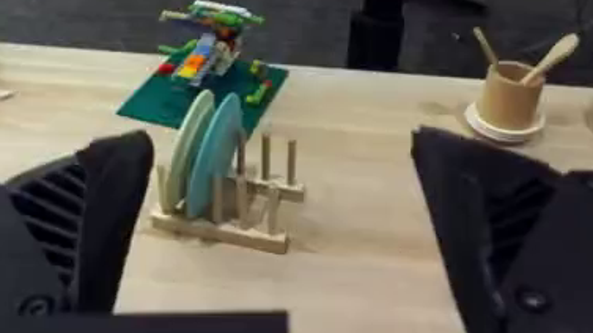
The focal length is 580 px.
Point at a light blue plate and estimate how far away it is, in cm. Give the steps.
Position in the image: (217, 146)
Opposite edges: (192, 217), (236, 94)
Apparent size = sqrt((236 - 192)**2 + (217 - 94)**2) = 131 px
Real size ~ 11.3 cm
Distance from the camera = focal length * real size / apparent size = 580 * 11.3 / 131 = 50.0 cm
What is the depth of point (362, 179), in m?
0.593
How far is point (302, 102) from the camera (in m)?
0.701
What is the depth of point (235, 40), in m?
0.690
